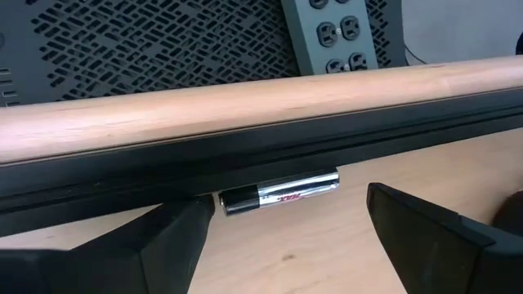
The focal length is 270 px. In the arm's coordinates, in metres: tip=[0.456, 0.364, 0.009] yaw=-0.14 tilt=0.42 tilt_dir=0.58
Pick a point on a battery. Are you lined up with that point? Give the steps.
Battery: at (274, 192)
Going straight down, the gripper lands at: (288, 196)
Offset right in the image ≈ -0.007 m
Offset up in the image ≈ 0.003 m
Image right, in the arm's axes = (cos(yaw), sin(yaw)) = (cos(-0.14), sin(-0.14)) = (0.990, -0.140)
Image up, in the arm's axes = (-sin(yaw), cos(yaw)) = (0.140, 0.990)
Move = offset right × image right + offset up × image up = -0.007 × (0.990, -0.140) + 0.003 × (0.140, 0.990) = (-0.007, 0.004) m
New position = tip + move = (0.456, 0.364) + (-0.007, 0.004) = (0.449, 0.368) m
Length of the move = √((-0.007)² + 0.004²) = 0.008 m
Lined up (within 0.02 m)? 0.008 < 0.02, so yes
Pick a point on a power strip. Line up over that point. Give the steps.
Power strip: at (328, 23)
Going straight down, the gripper lands at: (288, 196)
Offset right in the image ≈ 0.031 m
Offset up in the image ≈ 0.081 m
Image right, in the arm's axes = (cos(yaw), sin(yaw)) = (cos(-0.14), sin(-0.14)) = (0.990, -0.140)
Image up, in the arm's axes = (-sin(yaw), cos(yaw)) = (0.140, 0.990)
Move = offset right × image right + offset up × image up = 0.031 × (0.990, -0.140) + 0.081 × (0.140, 0.990) = (0.042, 0.076) m
New position = tip + move = (0.456, 0.364) + (0.042, 0.076) = (0.498, 0.440) m
Length of the move = √(0.042² + 0.076²) = 0.087 m
Lined up before the move (within 0.02 m)? 0.087 ≥ 0.02, so no
